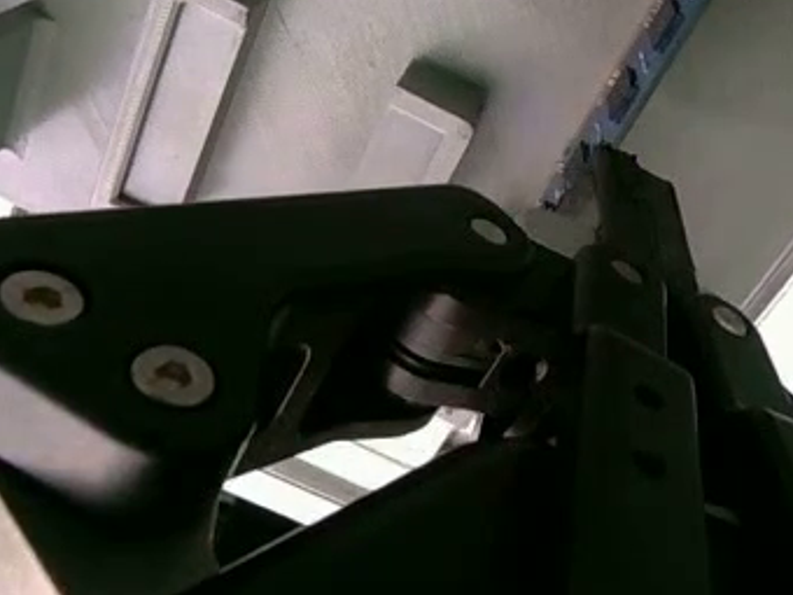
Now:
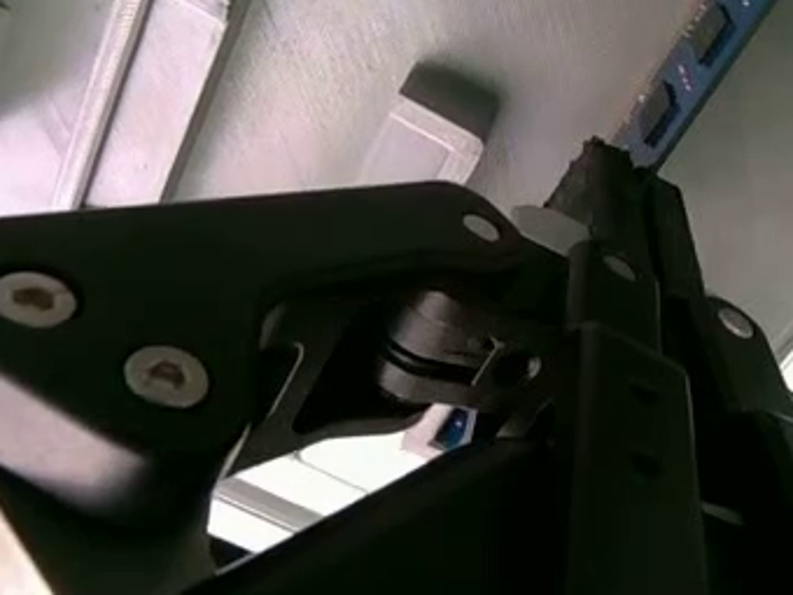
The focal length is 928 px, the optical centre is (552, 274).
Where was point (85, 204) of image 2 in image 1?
[122, 193]
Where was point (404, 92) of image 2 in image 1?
[402, 84]
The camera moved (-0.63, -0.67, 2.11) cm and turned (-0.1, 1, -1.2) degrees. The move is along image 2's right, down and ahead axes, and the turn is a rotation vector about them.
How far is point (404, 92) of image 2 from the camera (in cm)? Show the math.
Same point in image 1: (402, 84)
Lens distortion: small
Without the rotation = (402, 84) rotated by (0.1, -1, 1.2) degrees = (389, 78)
Disparity in x = 389 − 404 = -15 px
Pixels from centre = 389 − 552 = -163 px
Depth = (focal length × move right − pixels from centre × move ahead) ÷ disparity = (928 × (-0.63) − (-163) × 2.11) ÷ (-15) = (-584.64 − (-343.93)) ÷ (-15) = -240.71 ÷ (-15) = 16.0 cm
